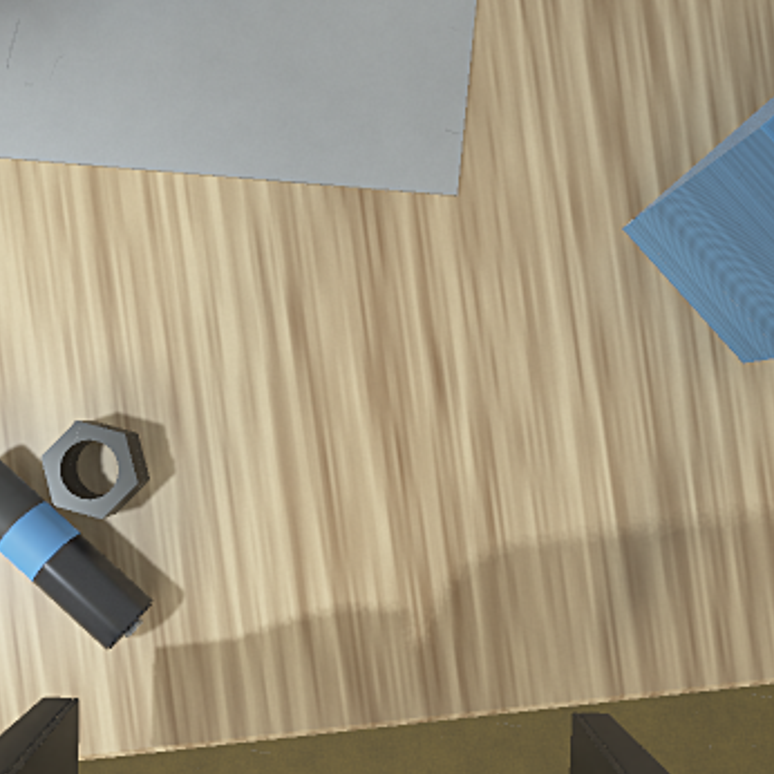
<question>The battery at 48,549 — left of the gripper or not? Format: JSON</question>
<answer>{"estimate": true}</answer>
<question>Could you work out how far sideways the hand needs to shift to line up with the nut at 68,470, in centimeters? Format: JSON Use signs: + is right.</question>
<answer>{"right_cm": -5.7}</answer>
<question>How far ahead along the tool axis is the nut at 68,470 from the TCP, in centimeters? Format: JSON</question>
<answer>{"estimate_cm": 2.2}</answer>
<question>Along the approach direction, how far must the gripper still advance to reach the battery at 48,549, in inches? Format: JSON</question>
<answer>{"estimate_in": 0.5}</answer>
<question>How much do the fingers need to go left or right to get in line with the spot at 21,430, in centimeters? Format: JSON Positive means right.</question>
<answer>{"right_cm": -7.0}</answer>
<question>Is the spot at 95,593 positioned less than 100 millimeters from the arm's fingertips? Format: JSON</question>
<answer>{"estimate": true}</answer>
